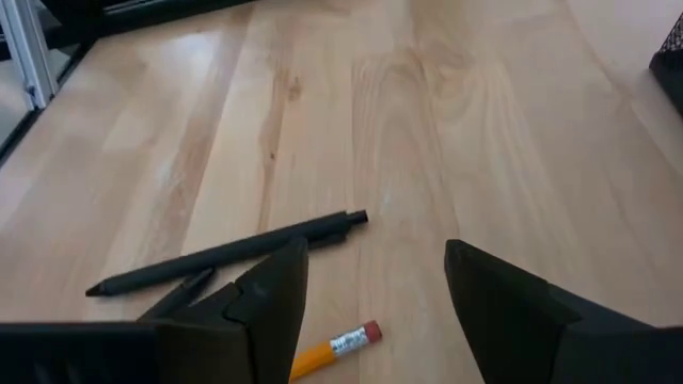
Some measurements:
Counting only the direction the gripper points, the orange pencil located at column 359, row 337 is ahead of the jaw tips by 12 millimeters.
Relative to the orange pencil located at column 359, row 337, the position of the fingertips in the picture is higher.
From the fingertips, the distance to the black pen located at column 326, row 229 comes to 57 millimeters.
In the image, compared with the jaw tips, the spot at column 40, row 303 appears lower.
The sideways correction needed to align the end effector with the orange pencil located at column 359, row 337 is 4 millimeters left.
